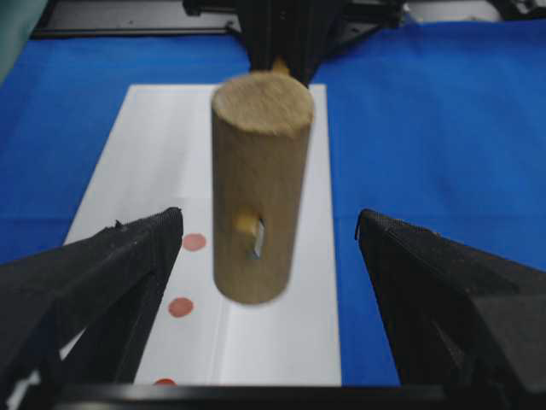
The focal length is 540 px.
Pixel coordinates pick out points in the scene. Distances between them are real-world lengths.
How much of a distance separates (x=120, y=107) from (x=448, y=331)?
0.529m

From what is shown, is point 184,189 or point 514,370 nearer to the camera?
point 514,370

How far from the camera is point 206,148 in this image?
521 millimetres

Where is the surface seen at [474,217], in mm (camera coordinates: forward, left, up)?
(447, -174, -13)

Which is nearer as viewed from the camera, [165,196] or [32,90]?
[165,196]

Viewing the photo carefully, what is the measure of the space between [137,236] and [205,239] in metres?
0.281

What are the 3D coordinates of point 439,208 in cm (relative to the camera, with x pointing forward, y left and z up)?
(45.6, -14.8, -0.6)

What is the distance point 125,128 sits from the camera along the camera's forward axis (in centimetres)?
54.8

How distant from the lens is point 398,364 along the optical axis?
13.0 cm

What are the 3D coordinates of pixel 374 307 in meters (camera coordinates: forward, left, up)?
(0.386, -0.078, -0.075)

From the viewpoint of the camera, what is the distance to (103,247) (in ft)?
0.400

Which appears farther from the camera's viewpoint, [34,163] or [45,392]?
[34,163]

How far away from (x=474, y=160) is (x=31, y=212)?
40.0 cm

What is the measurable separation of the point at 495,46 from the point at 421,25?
0.094m

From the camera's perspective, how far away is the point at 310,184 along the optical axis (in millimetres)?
479

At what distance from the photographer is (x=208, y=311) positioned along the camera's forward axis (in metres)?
0.365

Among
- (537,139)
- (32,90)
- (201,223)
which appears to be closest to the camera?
(201,223)

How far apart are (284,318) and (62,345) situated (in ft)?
0.968

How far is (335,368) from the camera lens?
1.149 ft

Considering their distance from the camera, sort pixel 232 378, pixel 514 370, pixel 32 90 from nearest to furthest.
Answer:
pixel 514 370, pixel 232 378, pixel 32 90

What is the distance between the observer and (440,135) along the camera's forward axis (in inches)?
20.68

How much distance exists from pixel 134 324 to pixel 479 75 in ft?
1.850

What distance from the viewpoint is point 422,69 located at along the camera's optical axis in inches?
24.00
